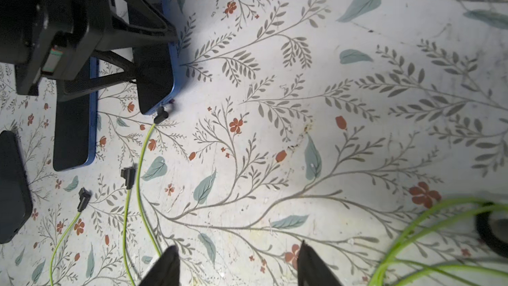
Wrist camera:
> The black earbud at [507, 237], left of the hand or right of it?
right
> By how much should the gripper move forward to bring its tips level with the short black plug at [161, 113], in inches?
5.8 in
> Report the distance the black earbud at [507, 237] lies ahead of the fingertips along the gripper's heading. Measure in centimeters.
2.4 cm
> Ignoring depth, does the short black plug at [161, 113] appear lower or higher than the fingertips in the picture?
higher
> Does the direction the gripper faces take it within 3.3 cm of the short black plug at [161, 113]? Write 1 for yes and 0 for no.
0
